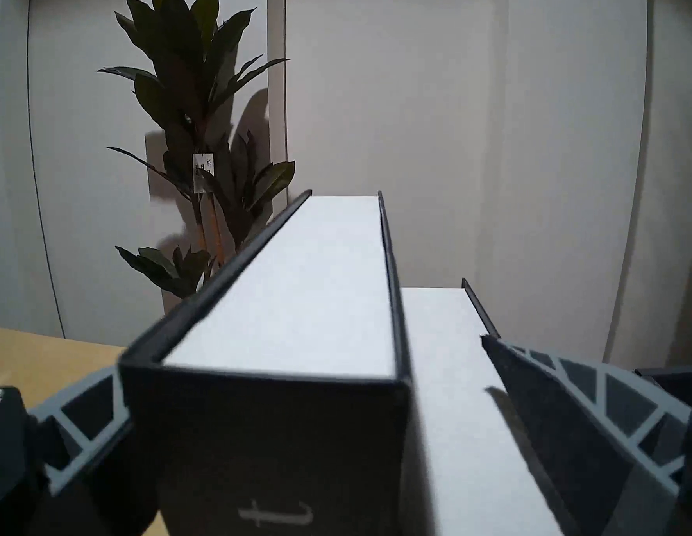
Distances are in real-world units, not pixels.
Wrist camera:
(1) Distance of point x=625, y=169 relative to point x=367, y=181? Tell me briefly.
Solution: About 0.94 meters.
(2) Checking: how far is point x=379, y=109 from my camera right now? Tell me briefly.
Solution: Around 1.40 meters.
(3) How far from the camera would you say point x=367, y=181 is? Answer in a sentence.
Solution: Point x=367, y=181 sits about 1.50 meters away.
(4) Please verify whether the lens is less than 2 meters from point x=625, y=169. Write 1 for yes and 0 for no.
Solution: 1
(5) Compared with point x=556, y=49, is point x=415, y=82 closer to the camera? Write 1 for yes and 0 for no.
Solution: 0
